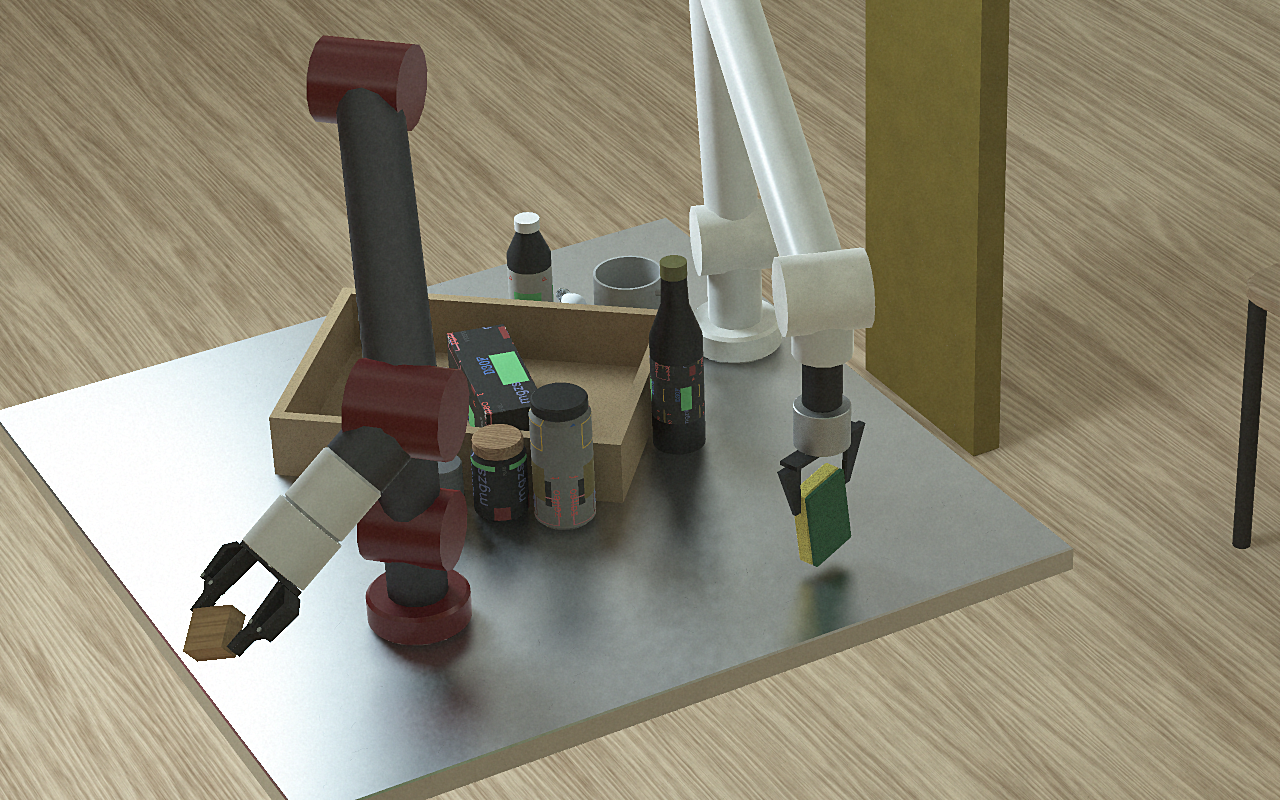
The distance from the camera to the surface at column 997, row 617 comes out to 501cm.
By my estimate, the bottle @ column 676, row 365 is 372cm from the camera.
Comparing the surface at column 602, row 305 and the surface at column 877, row 724, the smaller distance from the camera belongs to the surface at column 602, row 305.
Seen from the camera, of the surface at column 917, row 647 and the jar @ column 499, row 473 the further one is the surface at column 917, row 647.
